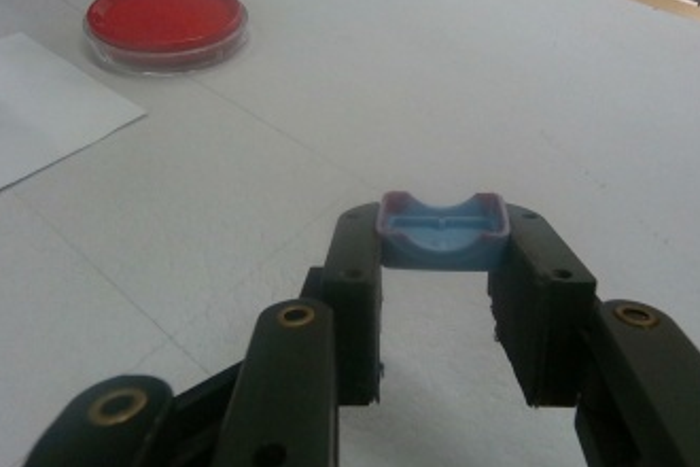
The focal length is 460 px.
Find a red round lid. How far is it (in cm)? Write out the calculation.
Pixel: (164, 15)
Edge pixels: (88, 15), (245, 15)
Span in pixels = 245 - 88 = 157 px
Physical span ~ 7.6 cm
Distance from the camera = focal length * physical span / span in pixels = 460 * 7.6 / 157 = 22.3 cm
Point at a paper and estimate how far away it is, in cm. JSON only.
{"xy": [32, 111], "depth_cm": 20.0}
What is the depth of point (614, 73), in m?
0.275
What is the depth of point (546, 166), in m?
0.211
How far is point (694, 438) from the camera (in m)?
0.043
